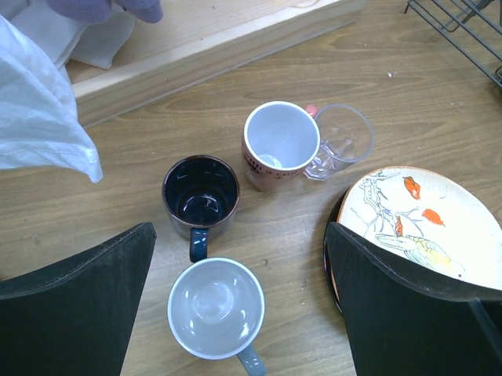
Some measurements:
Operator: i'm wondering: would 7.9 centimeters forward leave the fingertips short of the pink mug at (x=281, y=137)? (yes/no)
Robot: yes
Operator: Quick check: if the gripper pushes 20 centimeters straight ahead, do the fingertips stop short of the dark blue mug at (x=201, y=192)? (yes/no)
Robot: no
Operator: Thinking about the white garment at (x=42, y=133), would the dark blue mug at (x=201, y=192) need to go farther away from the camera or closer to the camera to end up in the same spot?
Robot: closer
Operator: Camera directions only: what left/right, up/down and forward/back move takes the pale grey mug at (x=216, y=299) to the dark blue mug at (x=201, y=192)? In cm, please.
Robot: 1.9 centimeters to the left; 10.2 centimeters up; 2.4 centimeters forward
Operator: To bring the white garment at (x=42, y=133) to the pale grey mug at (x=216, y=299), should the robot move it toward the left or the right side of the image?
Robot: right
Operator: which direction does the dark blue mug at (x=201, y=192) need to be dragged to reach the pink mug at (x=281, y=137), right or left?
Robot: right
